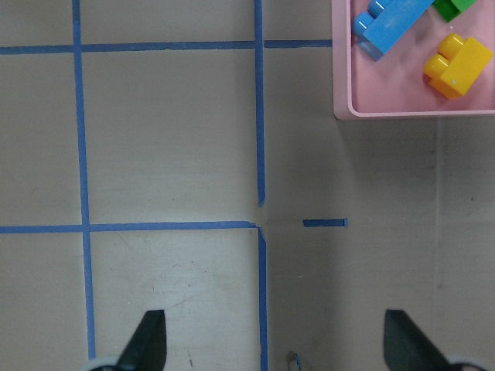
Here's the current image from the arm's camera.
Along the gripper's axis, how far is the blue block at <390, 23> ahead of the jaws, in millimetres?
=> approx. 304 millimetres
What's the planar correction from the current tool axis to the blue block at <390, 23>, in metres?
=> 0.157 metres to the right, then 0.224 metres up
